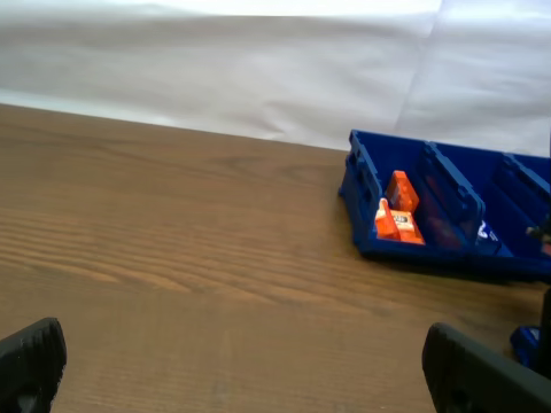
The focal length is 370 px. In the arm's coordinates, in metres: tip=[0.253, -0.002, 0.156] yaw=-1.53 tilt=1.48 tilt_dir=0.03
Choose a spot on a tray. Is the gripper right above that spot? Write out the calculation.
Tray: pixel (474, 218)
Where the gripper would land: below the image
Gap right in the image ≈ 0.226 m
Gap up in the image ≈ 0.245 m
Image right, in the arm's axes = (cos(yaw), sin(yaw)) = (cos(-1.53), sin(-1.53)) = (0.041, -0.999)
Image up, in the arm's axes = (-sin(yaw), cos(yaw)) = (0.999, 0.041)
Move = gap right · image right + gap up · image up = 0.226 · (0.041, -0.999) + 0.245 · (0.999, 0.041) = (0.254, -0.216) m
Goal = tip + move = (0.253, -0.002) + (0.254, -0.216) = (0.507, -0.218) m
Length of the move = √(0.254² + (-0.216)²) = 0.333 m
Lined up (within 0.02 m)? 0.333 ≥ 0.02, so no
